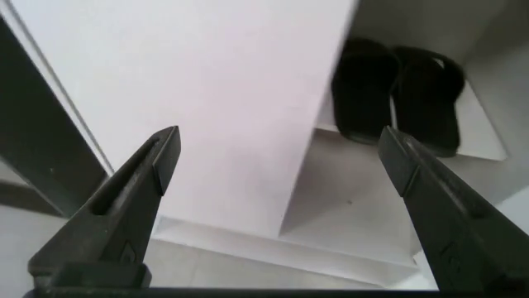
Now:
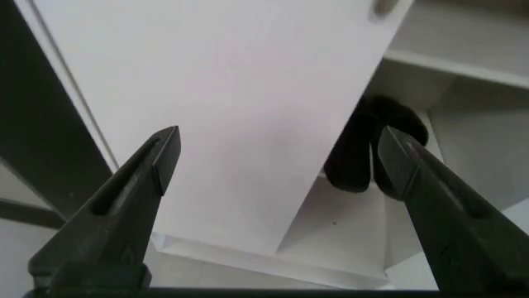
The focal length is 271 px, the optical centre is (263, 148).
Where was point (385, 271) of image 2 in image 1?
[413, 258]
